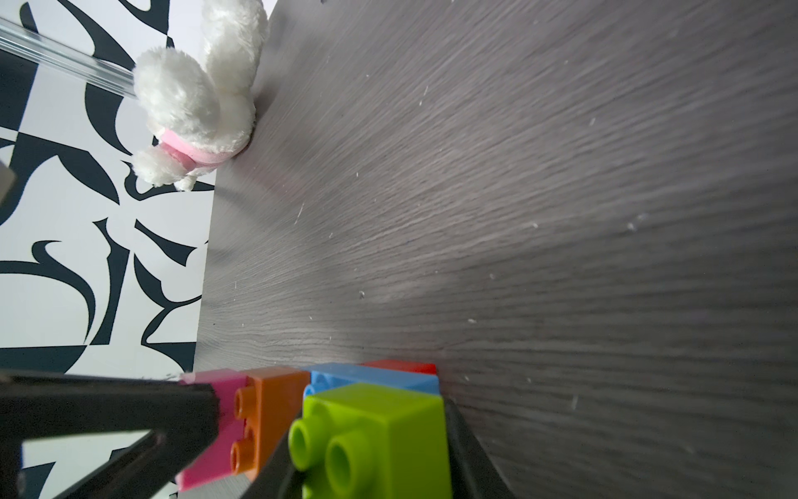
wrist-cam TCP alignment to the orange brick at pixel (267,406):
left by 0.04m and up by 0.00m
